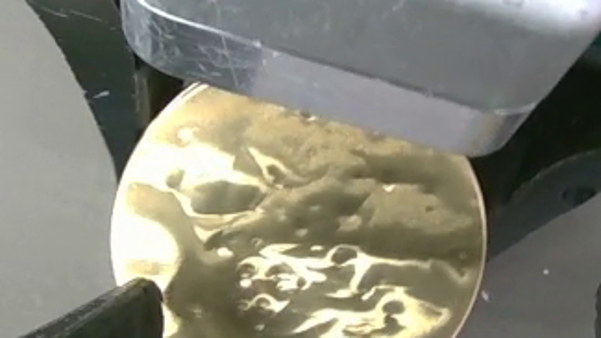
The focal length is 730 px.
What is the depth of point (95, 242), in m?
0.231
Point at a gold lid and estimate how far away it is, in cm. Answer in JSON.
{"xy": [311, 246], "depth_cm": 15.7}
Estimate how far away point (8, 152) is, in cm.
22.8
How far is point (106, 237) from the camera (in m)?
0.233
